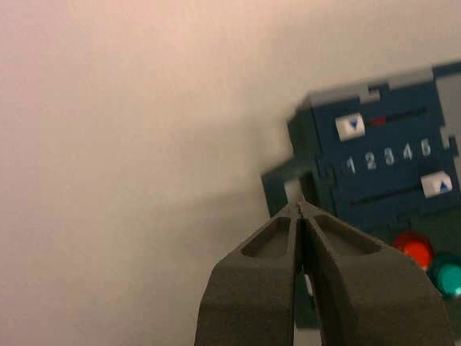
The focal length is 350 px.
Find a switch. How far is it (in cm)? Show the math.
Pixel: (348, 123)
Edge pixels: (337, 130), (364, 123)
Span in pixels = √((364 − 337)² + (130 − 123)²) = 28 px
True span ≈ 1.9 cm
Depth = focal length × true span ÷ span in pixels = 350 × 1.9 ÷ 28 = 23.8 cm
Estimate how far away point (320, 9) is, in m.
0.36
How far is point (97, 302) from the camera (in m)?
0.33
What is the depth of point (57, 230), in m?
0.33
